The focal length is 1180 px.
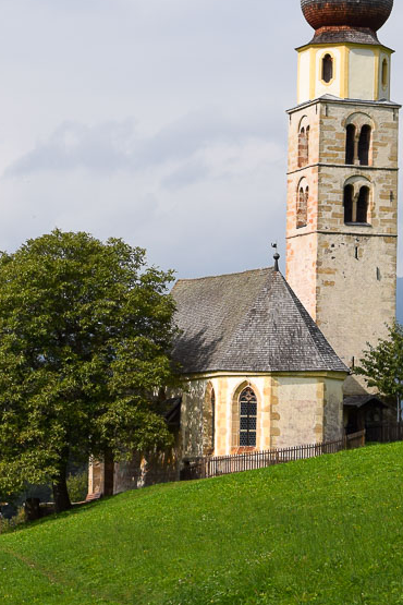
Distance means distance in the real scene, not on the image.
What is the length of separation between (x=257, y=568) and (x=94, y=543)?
11672mm

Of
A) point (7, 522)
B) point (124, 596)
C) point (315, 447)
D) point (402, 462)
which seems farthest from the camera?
point (7, 522)

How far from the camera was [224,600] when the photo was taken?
1940 cm

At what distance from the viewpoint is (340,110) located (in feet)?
185

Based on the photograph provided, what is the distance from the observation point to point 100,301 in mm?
50181

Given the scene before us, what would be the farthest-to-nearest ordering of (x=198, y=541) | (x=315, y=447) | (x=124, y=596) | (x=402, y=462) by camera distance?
(x=315, y=447) → (x=402, y=462) → (x=198, y=541) → (x=124, y=596)

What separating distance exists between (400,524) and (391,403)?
3325 centimetres

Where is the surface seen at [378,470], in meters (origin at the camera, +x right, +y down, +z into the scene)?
(5.13, 4.85, 34.35)

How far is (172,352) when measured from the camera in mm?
57145

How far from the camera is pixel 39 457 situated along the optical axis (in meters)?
47.2

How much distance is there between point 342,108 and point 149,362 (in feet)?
53.5

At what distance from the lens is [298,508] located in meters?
29.5

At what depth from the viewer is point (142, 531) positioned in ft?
105

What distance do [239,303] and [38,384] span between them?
11021 millimetres

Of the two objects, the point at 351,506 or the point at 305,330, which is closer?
the point at 351,506

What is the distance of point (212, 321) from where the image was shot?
56168 mm

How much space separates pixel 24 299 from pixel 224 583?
98.9 feet

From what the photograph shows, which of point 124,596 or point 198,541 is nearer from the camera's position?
point 124,596

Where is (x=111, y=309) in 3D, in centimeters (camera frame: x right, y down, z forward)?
(-386, 27, 5073)

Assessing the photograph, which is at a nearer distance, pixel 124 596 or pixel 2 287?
pixel 124 596

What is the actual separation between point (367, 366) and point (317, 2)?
59.5ft

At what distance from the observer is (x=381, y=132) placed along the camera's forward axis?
188 ft

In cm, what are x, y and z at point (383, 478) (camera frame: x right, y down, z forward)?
(498, 477, 3238)
